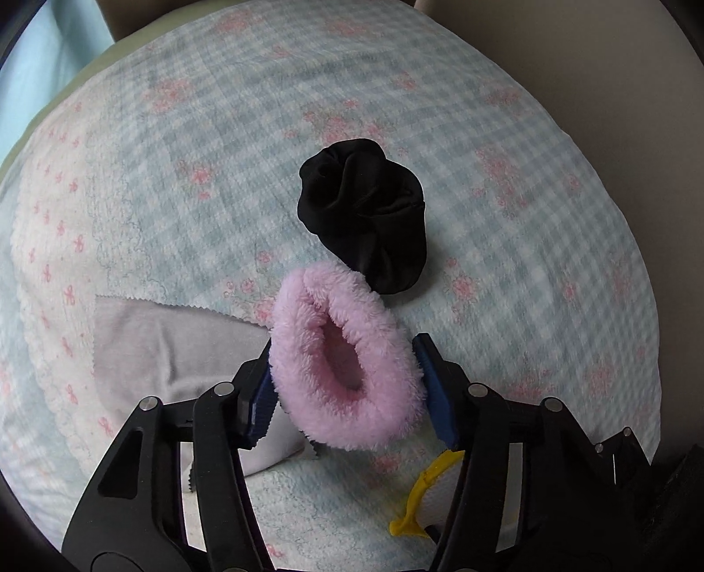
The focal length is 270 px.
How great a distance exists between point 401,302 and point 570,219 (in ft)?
0.546

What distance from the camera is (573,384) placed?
138mm

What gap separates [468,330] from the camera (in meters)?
0.138

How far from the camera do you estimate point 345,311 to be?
8.5 centimetres

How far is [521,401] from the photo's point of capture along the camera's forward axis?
13.2cm

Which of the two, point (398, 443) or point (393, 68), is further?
point (393, 68)

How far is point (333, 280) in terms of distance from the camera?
0.088m

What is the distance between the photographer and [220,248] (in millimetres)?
131

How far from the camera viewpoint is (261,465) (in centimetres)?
10.8

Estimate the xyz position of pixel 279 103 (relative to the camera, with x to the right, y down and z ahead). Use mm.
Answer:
(-50, -112, 154)

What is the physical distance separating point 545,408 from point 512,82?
0.294 meters

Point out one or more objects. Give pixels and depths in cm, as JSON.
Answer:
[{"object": "grey cloth", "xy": [175, 347], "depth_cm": 11.7}, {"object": "pink fluffy scrunchie", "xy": [346, 365], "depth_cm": 8.9}, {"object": "checked bedspread", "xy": [505, 246], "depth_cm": 15.2}, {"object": "black scrunchie", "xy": [364, 211], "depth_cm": 10.4}]

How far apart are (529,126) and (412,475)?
283 millimetres

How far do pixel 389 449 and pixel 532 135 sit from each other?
263 mm

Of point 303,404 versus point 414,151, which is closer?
point 303,404

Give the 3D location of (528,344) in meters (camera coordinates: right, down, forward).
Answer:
(0.110, 0.047, 0.140)

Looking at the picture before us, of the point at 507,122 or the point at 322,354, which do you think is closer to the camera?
the point at 322,354

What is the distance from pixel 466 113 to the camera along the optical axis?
0.174 metres
